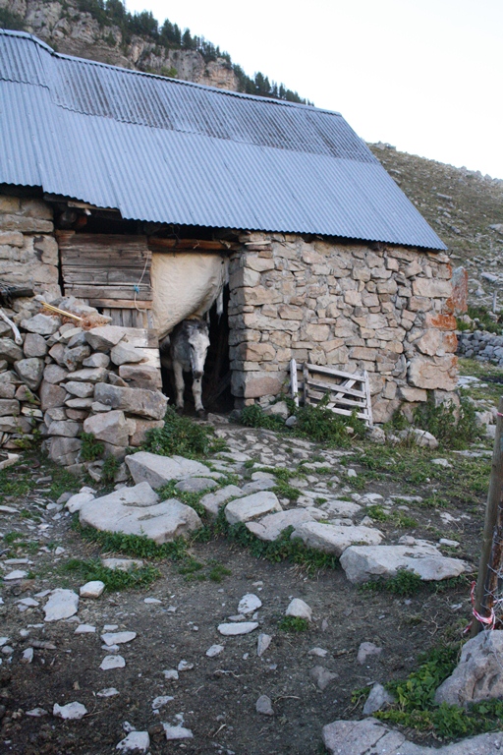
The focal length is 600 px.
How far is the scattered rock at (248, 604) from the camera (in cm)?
407.0
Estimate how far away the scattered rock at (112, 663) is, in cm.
342.2
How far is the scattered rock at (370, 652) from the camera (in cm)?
338.9
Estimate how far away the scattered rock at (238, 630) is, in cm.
379.5
